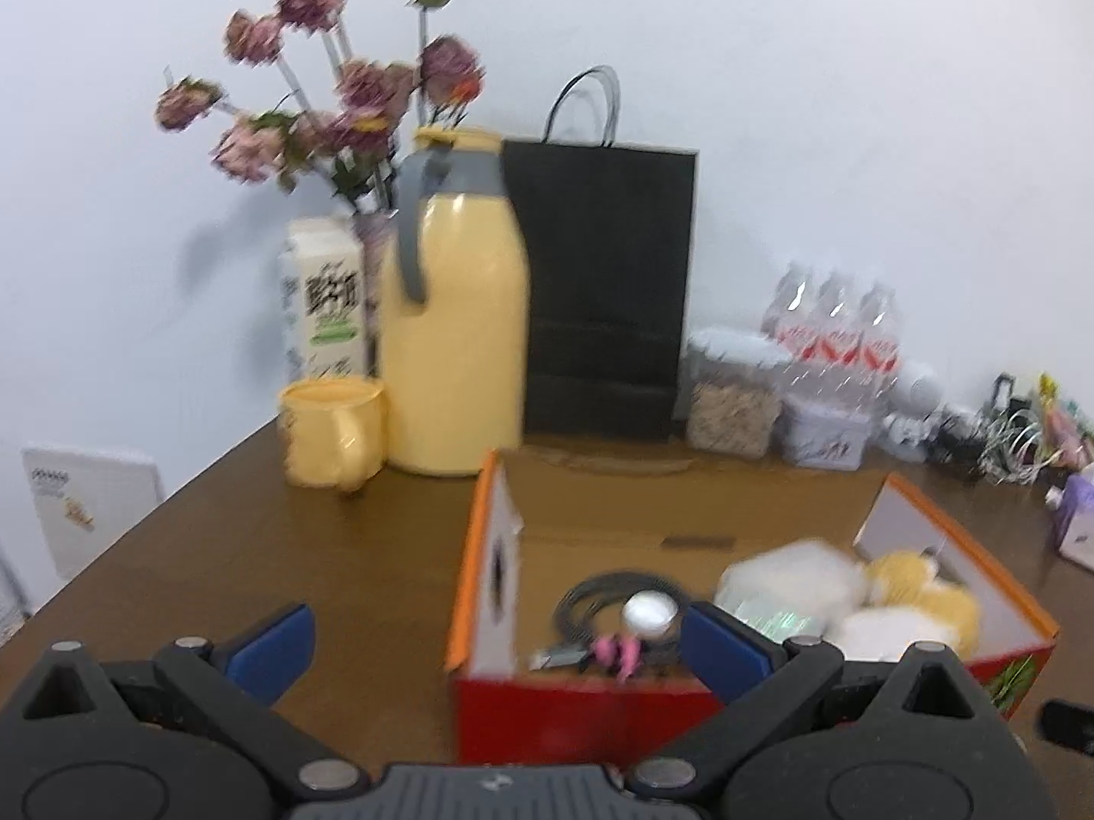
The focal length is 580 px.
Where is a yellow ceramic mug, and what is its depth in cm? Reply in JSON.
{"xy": [330, 421], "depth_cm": 46.5}
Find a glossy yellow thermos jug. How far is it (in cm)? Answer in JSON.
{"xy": [454, 276], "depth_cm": 46.7}
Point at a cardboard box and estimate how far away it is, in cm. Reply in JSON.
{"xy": [556, 519], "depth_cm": 42.7}
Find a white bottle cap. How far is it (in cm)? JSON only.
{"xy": [650, 612], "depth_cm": 33.2}
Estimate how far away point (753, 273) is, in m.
0.661
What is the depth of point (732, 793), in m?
0.054
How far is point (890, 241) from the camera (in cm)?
60.8
